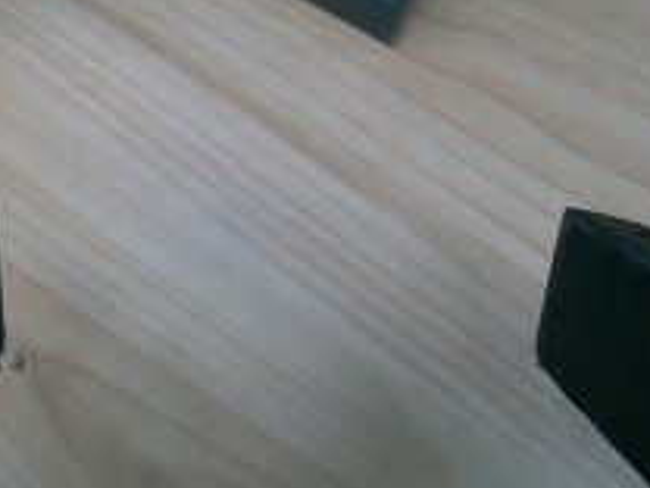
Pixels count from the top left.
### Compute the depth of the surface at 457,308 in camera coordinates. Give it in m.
The range from the camera to the surface at 457,308 is 0.141 m.

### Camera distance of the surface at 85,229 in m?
The surface at 85,229 is at a depth of 0.138 m.

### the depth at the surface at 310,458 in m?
The surface at 310,458 is at a depth of 0.122 m.

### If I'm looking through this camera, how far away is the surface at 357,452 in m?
The camera is separated from the surface at 357,452 by 0.124 m.

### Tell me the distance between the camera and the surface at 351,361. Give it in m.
From the look of it, the surface at 351,361 is 0.132 m from the camera.

